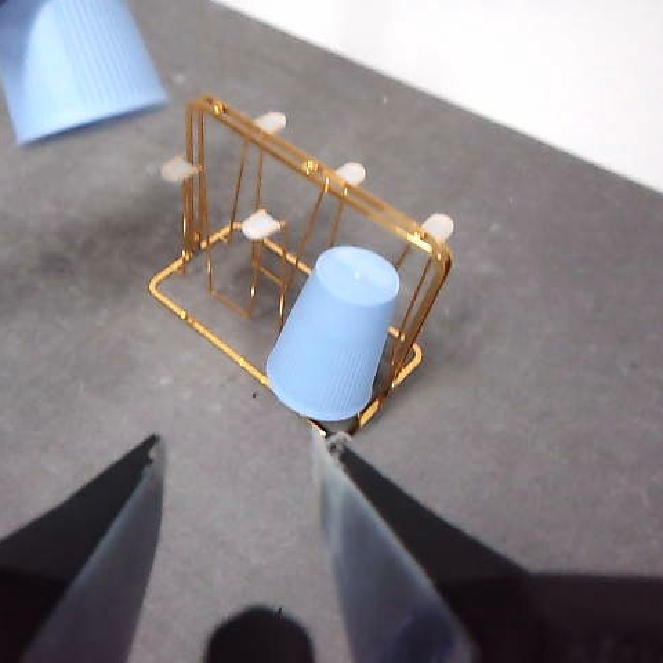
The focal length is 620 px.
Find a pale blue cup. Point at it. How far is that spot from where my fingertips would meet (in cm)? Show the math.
Where the fingertips would meet: pixel (250, 449), depth ≈ 13.4 cm
Pale blue cup: pixel (321, 366), depth ≈ 42.1 cm
Ahead = object depth - fingertip depth = 42.1 - 13.4 = 28.7 cm
Right of the fingertips ≈ 4.7 cm
Down from the fingertips ≈ -0.1 cm
Total distance = sqrt(ahead^2 + right^2 + down^2) = sqrt(28.7^2 + 4.7^2 + (-0.1)^2) = 29.1 cm
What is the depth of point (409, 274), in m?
0.609
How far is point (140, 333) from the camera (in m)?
0.533
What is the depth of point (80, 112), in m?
0.302
